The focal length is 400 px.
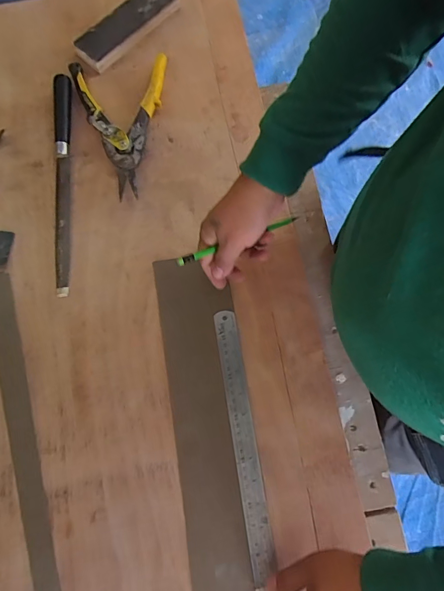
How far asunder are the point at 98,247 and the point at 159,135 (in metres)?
0.19

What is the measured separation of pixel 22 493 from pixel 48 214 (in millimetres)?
358

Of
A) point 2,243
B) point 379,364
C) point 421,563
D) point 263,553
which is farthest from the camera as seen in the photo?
point 2,243

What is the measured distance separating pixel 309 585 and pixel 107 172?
560 mm

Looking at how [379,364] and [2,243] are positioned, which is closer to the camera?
[379,364]

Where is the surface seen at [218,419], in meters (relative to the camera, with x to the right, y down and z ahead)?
(-0.005, 0.156, 0.498)

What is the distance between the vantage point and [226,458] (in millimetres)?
481

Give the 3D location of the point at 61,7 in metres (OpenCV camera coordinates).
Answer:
(-0.258, -0.461, 0.633)

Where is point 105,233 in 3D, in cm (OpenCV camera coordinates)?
(-16.2, -8.7, 54.7)

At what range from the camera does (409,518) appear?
1120mm

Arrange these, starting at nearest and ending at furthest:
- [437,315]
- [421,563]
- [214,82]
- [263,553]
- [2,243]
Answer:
1. [437,315]
2. [421,563]
3. [263,553]
4. [2,243]
5. [214,82]

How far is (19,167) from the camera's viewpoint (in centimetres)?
57.7

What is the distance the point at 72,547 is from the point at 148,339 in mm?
253

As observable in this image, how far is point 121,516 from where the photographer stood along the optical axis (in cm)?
46.3

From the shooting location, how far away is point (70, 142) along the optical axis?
0.58 meters

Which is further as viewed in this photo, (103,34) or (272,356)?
(103,34)

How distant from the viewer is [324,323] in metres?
0.53

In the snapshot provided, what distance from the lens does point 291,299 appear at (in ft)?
1.73

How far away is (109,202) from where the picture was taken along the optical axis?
561 millimetres

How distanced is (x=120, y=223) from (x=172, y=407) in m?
0.26

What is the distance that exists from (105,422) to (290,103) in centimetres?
41.7

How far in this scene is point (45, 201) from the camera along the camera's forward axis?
1.818 ft

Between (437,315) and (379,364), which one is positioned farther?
(379,364)
